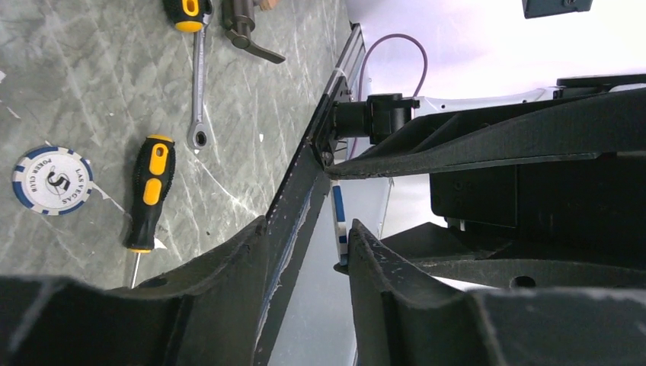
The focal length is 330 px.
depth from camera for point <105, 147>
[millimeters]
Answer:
Point <105, 147> sits 219 millimeters from the camera.
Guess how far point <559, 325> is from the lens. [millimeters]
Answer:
Point <559, 325> is at a depth of 32 millimeters.
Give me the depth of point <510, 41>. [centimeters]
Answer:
Point <510, 41> has a depth from the camera of 67.5 centimeters.
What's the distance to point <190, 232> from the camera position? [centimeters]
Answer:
Point <190, 232> is at a depth of 29.1 centimeters.
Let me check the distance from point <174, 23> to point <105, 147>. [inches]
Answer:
Point <105, 147> lies at a distance from point <174, 23> of about 4.4 inches.
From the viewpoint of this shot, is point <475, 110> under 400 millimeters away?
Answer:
yep
